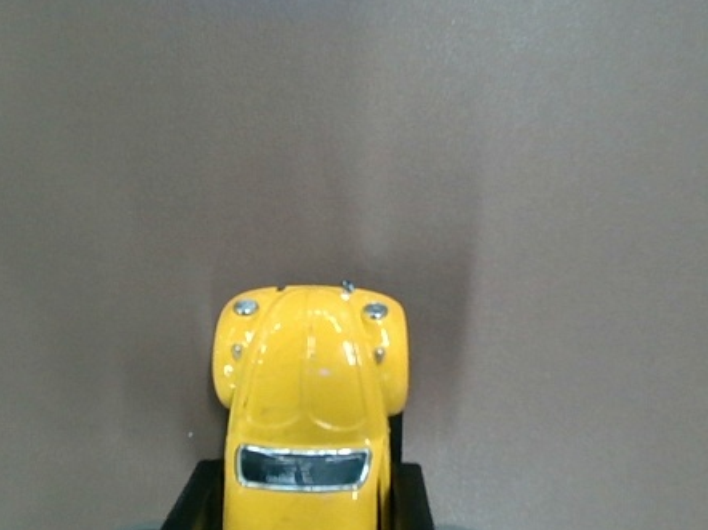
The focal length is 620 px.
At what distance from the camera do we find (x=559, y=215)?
0.168 m

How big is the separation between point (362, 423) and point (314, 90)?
0.087 meters

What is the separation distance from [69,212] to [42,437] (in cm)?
6.3

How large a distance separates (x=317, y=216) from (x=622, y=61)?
0.091 m

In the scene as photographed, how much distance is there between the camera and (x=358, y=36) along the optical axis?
0.163 meters

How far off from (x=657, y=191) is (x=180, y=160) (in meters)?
0.129

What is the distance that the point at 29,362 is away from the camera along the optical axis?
167mm

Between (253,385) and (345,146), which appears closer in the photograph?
(253,385)

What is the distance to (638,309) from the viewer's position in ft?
0.560

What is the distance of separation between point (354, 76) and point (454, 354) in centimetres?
8.0

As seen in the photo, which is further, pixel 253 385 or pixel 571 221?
pixel 571 221

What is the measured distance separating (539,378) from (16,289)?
144 millimetres

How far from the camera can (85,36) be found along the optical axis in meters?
0.161

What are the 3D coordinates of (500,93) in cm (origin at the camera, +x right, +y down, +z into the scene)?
(3.9, -4.6, 16.5)

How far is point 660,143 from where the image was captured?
167 millimetres

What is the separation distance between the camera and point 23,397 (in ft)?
0.552

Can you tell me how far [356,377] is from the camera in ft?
0.439

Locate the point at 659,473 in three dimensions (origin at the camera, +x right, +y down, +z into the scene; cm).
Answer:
(8.7, 5.9, 17.5)

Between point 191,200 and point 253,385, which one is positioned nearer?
point 253,385

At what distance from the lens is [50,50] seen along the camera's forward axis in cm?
16.1

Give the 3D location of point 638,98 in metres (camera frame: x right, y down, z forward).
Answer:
(0.077, -0.045, 0.166)
